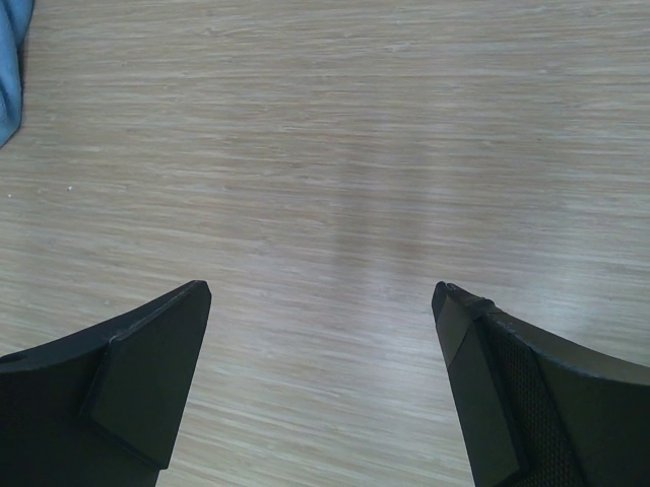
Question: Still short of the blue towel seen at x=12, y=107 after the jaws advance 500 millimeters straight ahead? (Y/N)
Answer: N

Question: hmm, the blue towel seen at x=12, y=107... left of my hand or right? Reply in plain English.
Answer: The side of the gripper that the blue towel seen at x=12, y=107 is on is the left.

